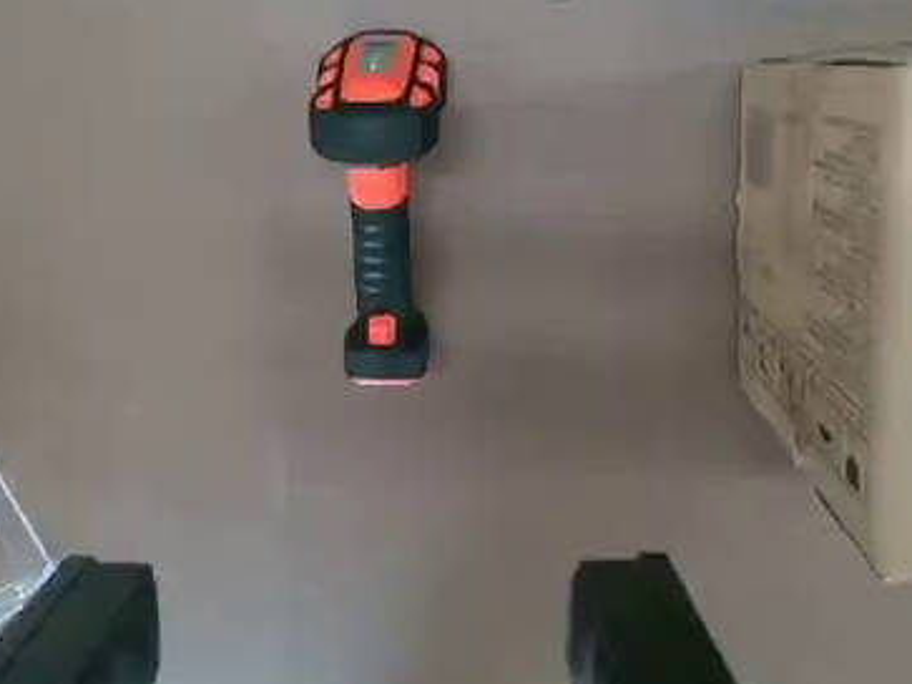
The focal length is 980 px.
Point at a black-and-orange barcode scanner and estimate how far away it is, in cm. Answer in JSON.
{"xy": [378, 106], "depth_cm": 49.7}
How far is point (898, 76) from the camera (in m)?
0.343
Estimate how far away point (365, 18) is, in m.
0.575
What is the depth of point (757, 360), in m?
0.553
